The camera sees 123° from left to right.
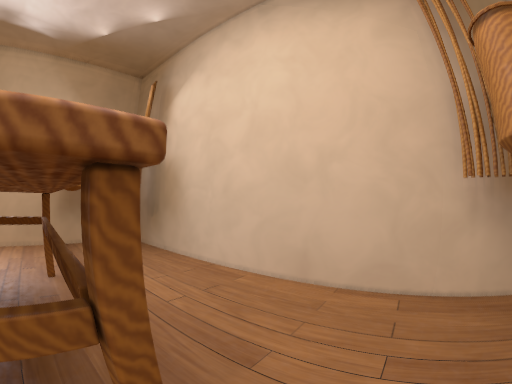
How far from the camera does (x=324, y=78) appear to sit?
159.4 centimetres

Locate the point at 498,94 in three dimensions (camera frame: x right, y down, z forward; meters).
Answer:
(0.935, -0.376, 0.514)

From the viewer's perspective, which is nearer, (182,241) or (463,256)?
(463,256)

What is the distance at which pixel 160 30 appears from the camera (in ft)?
7.56

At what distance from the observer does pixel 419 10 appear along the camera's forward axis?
1.09 m

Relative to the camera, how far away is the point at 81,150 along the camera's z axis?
19.5 cm

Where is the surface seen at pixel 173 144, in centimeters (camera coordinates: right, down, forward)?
(-99.1, -57.0, 270.2)

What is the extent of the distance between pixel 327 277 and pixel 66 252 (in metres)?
1.54

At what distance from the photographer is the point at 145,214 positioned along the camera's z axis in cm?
309.0

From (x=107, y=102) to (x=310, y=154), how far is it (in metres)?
3.21

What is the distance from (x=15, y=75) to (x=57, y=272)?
9.097 feet

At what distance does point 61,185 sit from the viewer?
58.9 cm

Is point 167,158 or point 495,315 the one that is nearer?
point 495,315

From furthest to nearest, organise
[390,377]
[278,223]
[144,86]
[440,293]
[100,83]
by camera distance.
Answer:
[144,86] → [100,83] → [278,223] → [440,293] → [390,377]

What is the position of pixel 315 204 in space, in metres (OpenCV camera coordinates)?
(0.418, 0.088, 1.633)

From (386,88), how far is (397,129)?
0.30 metres

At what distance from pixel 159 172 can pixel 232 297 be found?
2.05m

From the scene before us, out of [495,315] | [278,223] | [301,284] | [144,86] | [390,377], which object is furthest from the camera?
[144,86]

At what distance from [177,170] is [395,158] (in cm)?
221.3

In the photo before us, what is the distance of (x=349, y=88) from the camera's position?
1.48m

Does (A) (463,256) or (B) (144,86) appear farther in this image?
(B) (144,86)

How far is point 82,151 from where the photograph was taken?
0.645 feet

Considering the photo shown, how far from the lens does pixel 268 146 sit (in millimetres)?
1884
